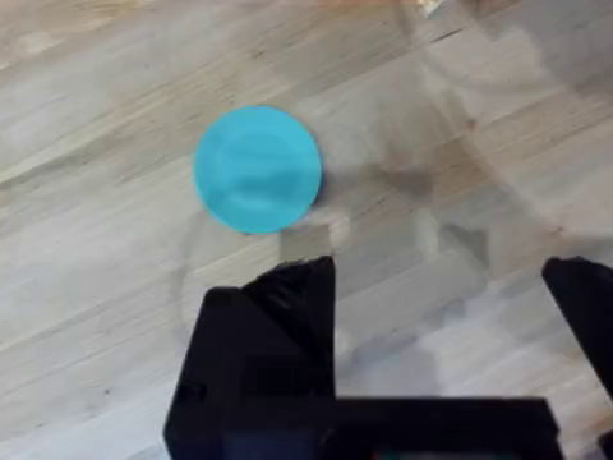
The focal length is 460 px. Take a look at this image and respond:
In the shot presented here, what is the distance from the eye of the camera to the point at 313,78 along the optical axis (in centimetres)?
43.0

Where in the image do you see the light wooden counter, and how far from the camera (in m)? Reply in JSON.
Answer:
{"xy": [70, 318], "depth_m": 0.437}

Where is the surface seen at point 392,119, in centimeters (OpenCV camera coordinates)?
(8.0, -10.3, 42.9)

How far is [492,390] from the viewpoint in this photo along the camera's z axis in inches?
16.86

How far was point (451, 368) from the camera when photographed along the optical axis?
0.429m

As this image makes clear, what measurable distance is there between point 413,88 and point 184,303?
29.0cm

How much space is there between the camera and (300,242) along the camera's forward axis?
432mm

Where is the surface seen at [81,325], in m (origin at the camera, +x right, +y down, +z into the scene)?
(-0.205, 0.087, 0.437)

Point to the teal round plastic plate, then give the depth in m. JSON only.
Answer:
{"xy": [257, 166], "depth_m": 0.427}

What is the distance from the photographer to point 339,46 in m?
0.430

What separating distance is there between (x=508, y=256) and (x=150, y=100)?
362mm

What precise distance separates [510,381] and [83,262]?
411 millimetres

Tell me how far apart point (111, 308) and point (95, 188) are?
110mm

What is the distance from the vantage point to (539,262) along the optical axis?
0.426 metres

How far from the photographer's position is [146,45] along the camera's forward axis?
43.4 cm

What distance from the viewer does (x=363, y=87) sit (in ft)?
1.408
